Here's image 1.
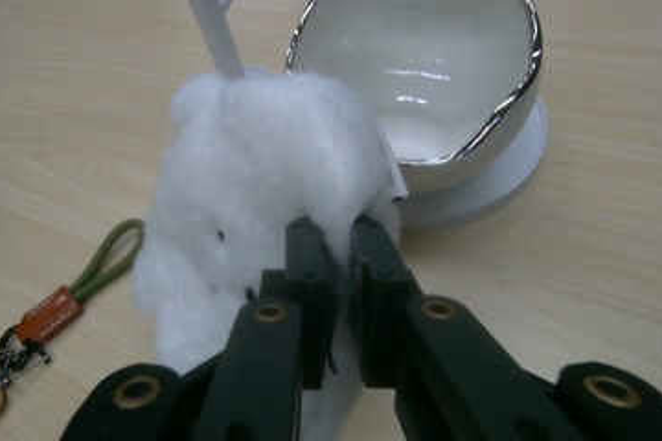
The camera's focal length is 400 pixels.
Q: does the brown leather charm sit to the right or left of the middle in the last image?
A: left
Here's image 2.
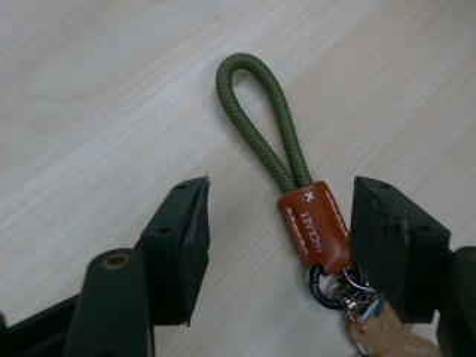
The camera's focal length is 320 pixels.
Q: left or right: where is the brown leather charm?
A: right
